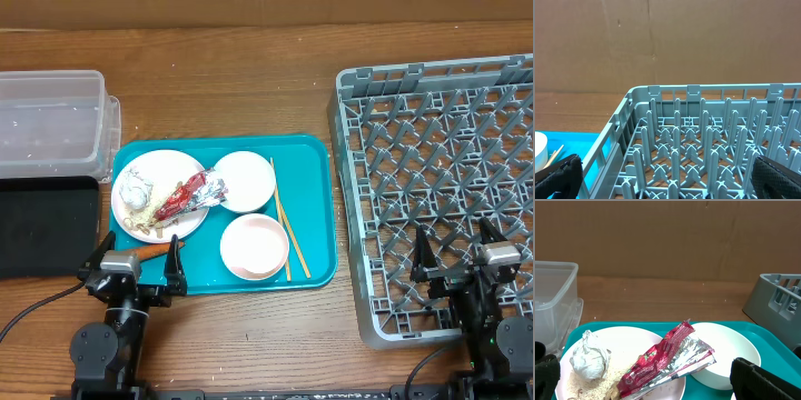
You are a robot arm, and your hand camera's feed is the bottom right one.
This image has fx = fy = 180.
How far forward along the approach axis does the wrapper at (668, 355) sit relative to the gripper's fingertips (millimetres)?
Approx. 103 millimetres.
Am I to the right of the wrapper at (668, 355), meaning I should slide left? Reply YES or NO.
NO
